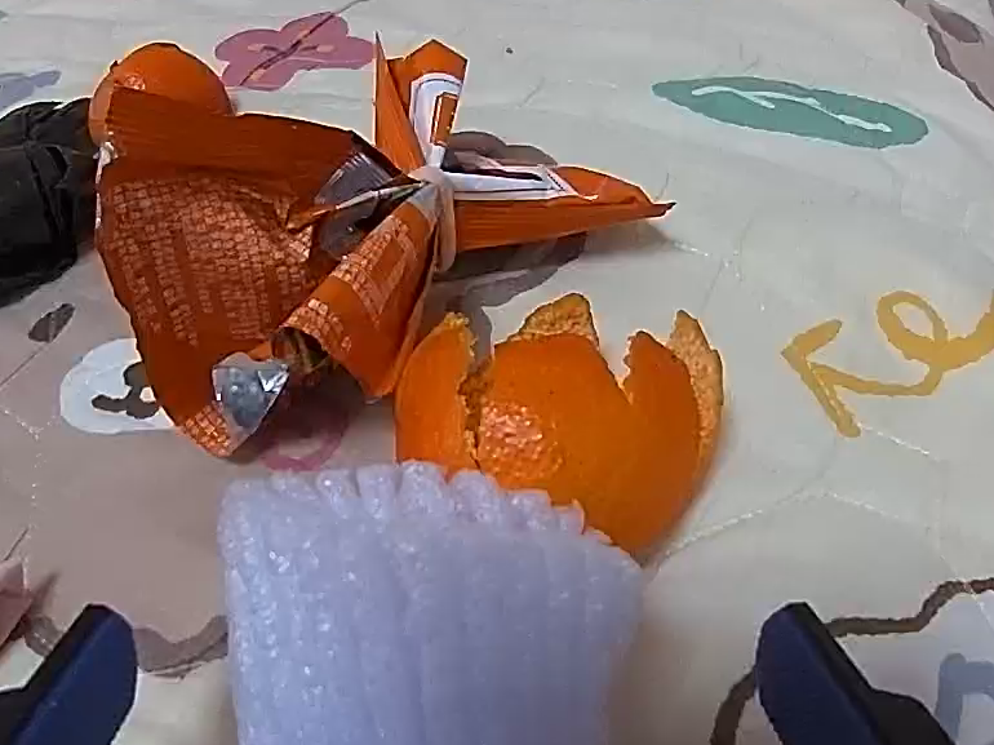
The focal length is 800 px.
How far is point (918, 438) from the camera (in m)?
0.165
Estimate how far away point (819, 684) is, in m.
0.090
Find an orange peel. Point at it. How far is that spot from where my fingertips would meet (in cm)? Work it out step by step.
Where the fingertips would meet: at (455, 605), depth ≈ 12.9 cm
Orange peel: at (547, 418), depth ≈ 13.5 cm
Forward = object depth − fingertip depth = 13.5 − 12.9 = 0.6 cm
Right of the fingertips ≈ 1.6 cm
Down from the fingertips ≈ -3.1 cm
Straight-line distance = √(forward² + right² + down²) = √(0.6² + 1.6² + (-3.1)²) = 3.5 cm
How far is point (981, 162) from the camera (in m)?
0.250
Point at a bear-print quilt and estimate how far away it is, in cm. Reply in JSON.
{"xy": [741, 10], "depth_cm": 34.7}
